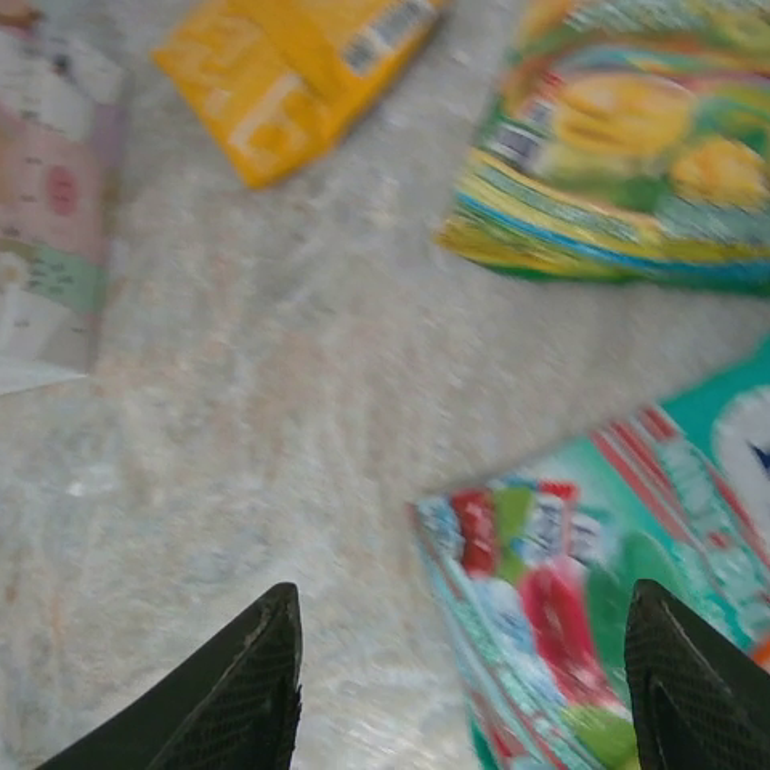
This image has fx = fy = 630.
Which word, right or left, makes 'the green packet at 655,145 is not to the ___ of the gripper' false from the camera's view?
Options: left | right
right
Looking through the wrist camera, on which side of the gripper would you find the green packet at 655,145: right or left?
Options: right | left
right
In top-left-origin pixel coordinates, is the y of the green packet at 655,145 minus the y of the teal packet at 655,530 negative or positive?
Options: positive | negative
negative
